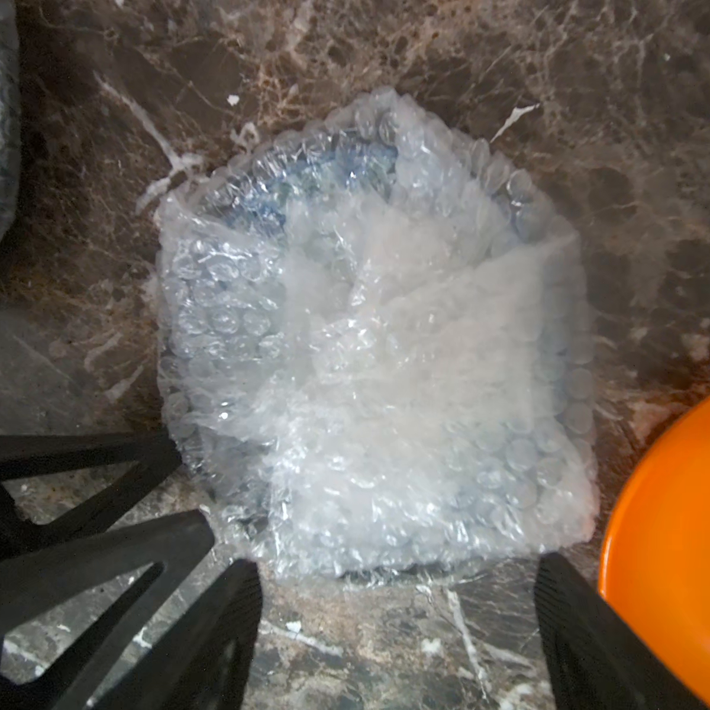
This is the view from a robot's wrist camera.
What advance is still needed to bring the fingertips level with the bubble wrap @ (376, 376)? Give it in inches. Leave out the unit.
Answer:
1.8
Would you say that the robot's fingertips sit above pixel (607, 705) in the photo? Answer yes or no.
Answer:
yes
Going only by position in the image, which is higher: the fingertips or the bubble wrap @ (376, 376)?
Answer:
the bubble wrap @ (376, 376)
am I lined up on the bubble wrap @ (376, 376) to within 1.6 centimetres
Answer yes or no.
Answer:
no
